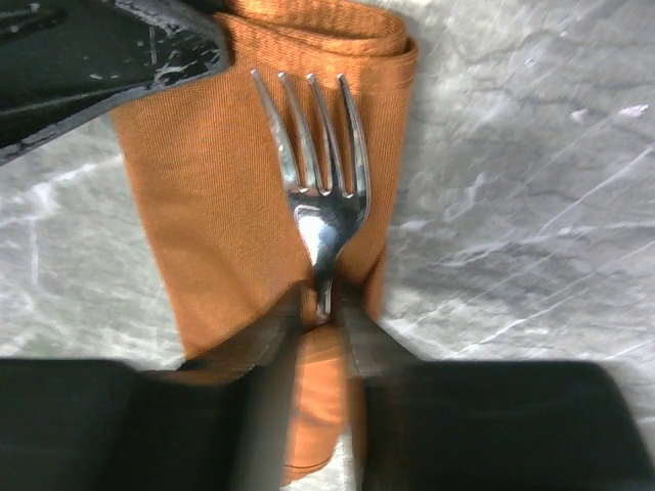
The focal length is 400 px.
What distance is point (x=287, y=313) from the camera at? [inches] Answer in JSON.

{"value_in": 4.4}

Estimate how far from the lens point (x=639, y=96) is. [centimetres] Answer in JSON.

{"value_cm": 9.4}

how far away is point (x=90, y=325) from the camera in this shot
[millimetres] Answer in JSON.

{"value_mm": 243}

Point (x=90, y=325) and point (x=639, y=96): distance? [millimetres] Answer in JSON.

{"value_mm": 279}

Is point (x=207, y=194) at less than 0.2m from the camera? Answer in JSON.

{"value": true}

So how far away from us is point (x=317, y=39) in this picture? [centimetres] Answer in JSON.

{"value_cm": 9.6}

